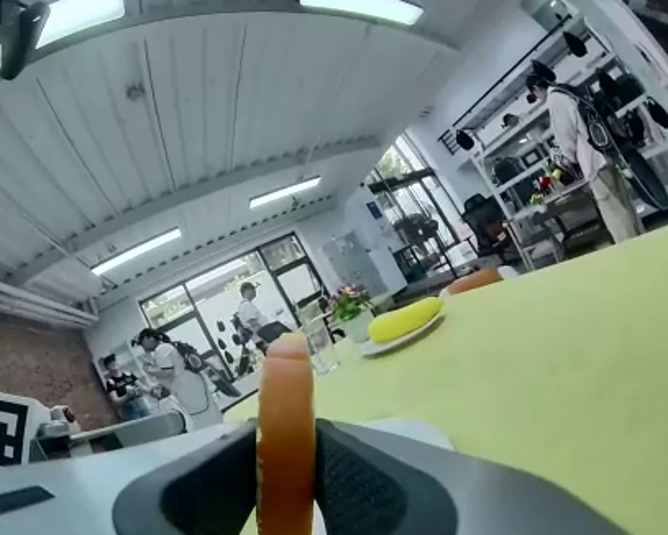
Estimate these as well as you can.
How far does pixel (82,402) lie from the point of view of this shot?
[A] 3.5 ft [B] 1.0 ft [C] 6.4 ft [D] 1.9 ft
C
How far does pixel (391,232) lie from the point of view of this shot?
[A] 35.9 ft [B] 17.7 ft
B
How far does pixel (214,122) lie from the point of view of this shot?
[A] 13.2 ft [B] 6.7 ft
B
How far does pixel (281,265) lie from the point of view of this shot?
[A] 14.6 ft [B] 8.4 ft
A
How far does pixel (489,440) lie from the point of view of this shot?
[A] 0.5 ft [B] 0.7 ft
A
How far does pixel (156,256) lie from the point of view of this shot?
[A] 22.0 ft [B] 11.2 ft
B
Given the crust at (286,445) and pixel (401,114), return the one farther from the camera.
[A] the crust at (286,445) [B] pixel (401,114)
B
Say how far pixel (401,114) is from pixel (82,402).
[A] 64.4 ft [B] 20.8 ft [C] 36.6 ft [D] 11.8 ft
B
